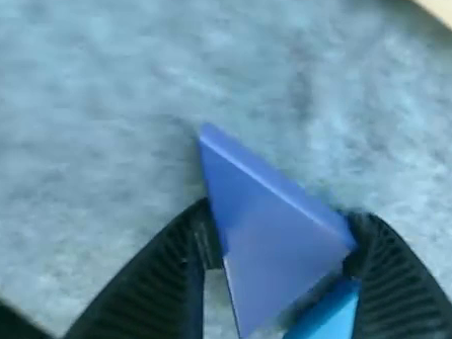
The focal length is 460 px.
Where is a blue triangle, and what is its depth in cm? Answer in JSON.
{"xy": [284, 241], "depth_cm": 10.6}
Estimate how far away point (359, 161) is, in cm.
11.0
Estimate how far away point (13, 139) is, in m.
0.109
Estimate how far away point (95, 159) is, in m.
0.111
